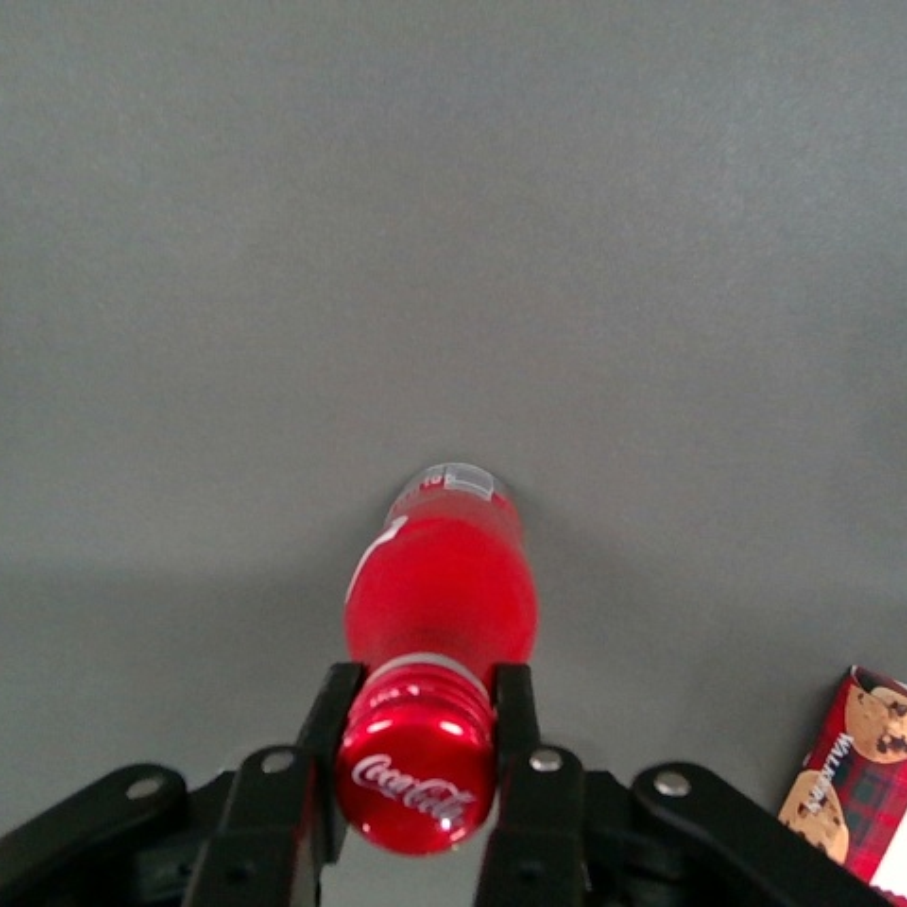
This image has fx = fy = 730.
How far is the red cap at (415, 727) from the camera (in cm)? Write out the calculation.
True size ≈ 3.5 cm
Opposite edges: (415, 656), (415, 855)
Size in the image = 855 − 656 = 199 px
Depth = focal length × true size / size in the image = 730 × 3.5 / 199 = 12.8 cm
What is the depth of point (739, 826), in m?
0.091
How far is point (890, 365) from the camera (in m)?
0.301
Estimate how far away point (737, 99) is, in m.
0.287
